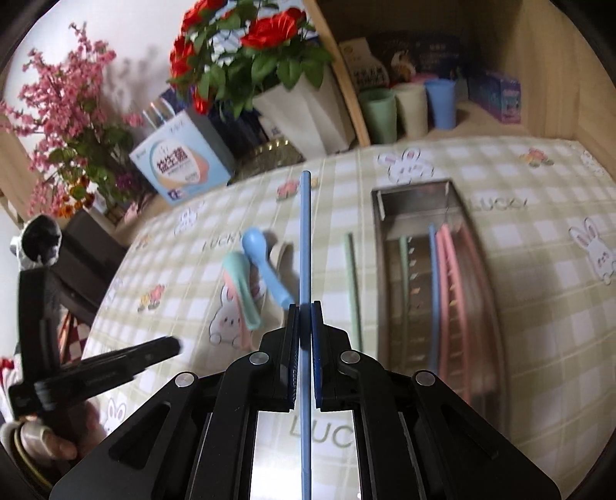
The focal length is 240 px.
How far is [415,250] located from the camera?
23.0 cm

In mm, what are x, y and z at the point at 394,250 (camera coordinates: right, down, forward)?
(95, -5, 239)

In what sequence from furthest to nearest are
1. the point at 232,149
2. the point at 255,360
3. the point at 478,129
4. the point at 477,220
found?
the point at 232,149, the point at 478,129, the point at 477,220, the point at 255,360

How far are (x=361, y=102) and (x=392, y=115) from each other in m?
0.06

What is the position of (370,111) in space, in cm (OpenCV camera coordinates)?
(11.7, -25.6, 35.6)

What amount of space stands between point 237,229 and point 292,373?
1.094 feet

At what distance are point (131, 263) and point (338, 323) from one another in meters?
0.56

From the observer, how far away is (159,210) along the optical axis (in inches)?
29.04

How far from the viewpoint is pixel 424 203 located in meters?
0.24

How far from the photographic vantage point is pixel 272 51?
256 mm

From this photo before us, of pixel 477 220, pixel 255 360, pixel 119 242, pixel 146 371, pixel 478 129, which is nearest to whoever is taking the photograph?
pixel 255 360

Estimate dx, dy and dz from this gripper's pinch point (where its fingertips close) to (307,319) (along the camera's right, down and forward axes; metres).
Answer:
(0.001, -0.005, -0.015)

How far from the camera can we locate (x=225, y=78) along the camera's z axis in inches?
9.66

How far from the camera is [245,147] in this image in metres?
0.65

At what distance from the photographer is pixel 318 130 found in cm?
39.3

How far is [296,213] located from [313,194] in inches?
1.71

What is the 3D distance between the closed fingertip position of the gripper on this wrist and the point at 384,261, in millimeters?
98

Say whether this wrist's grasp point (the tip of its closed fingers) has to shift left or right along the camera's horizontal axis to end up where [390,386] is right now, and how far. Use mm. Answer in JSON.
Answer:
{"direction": "right", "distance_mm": 25}

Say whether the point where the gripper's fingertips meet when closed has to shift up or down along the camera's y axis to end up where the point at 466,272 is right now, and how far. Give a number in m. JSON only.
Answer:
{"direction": "up", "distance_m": 0.020}

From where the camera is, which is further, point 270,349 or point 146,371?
point 146,371

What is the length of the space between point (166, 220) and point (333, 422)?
60.1cm

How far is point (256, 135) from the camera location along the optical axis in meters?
0.64

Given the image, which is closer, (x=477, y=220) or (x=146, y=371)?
(x=477, y=220)

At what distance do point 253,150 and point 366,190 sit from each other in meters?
0.48

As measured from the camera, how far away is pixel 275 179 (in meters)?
0.44

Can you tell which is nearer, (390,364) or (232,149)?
(390,364)

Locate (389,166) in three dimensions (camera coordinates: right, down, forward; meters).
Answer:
(0.132, -0.137, 0.333)
